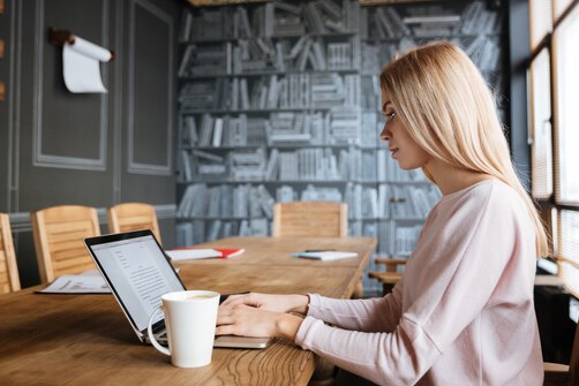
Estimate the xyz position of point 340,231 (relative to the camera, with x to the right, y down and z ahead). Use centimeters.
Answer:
(32, 24, 340)

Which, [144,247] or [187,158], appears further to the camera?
[187,158]

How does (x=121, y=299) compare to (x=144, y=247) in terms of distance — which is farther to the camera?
(x=144, y=247)

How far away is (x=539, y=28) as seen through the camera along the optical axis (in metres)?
4.00

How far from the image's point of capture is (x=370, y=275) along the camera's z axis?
2.37 meters

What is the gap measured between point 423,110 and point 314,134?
3985 millimetres

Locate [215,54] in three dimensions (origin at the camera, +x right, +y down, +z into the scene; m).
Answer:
(-0.71, -1.32, 5.19)

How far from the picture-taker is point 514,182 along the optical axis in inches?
40.7

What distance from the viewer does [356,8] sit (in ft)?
16.1

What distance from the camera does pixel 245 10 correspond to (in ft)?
16.7

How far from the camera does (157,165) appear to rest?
16.0ft

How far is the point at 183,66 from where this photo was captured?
17.1 ft

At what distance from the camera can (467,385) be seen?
0.94m

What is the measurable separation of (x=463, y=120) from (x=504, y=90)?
408 cm

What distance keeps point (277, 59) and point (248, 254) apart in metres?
3.14

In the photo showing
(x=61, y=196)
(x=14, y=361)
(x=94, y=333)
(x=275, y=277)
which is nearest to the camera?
(x=14, y=361)

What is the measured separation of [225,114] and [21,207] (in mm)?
2364

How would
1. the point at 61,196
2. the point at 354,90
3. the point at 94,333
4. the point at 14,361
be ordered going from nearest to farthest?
the point at 14,361 < the point at 94,333 < the point at 61,196 < the point at 354,90

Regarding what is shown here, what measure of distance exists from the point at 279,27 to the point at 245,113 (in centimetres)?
86

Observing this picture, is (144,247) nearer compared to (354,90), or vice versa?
(144,247)

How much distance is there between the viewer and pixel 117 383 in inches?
29.4

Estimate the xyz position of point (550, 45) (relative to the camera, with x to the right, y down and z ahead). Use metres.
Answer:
(1.74, -0.99, 3.60)

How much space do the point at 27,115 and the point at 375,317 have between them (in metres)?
2.77
